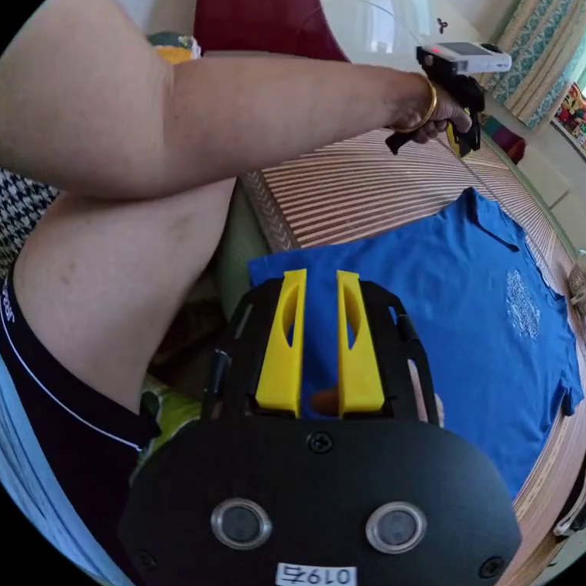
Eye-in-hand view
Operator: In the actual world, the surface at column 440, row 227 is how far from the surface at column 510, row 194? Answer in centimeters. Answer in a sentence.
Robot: The straight-line distance between the surface at column 440, row 227 and the surface at column 510, row 194 is 96 centimeters.
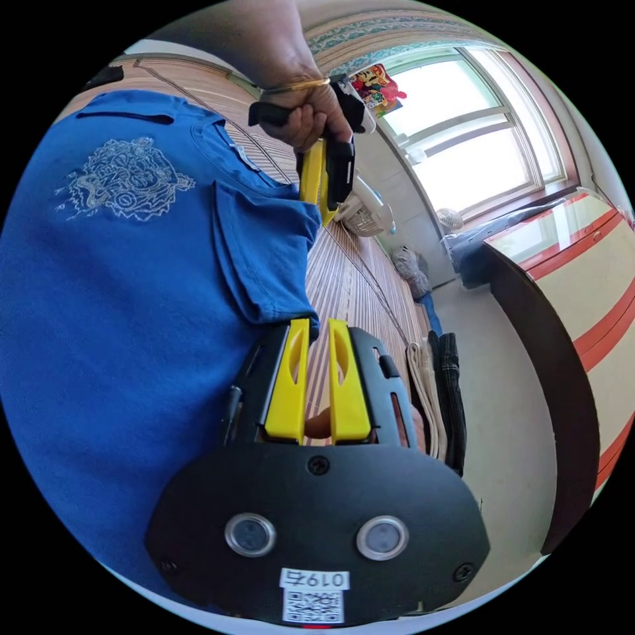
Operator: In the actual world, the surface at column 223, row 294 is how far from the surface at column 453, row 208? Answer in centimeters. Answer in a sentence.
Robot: The straight-line distance between the surface at column 223, row 294 and the surface at column 453, row 208 is 263 centimeters.
